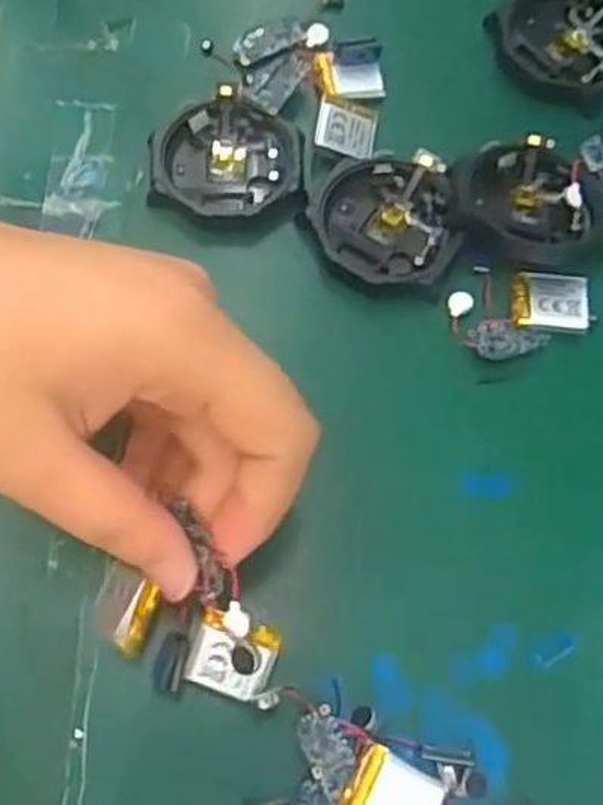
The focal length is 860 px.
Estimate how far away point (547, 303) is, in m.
0.276
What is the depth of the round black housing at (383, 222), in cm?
29.0
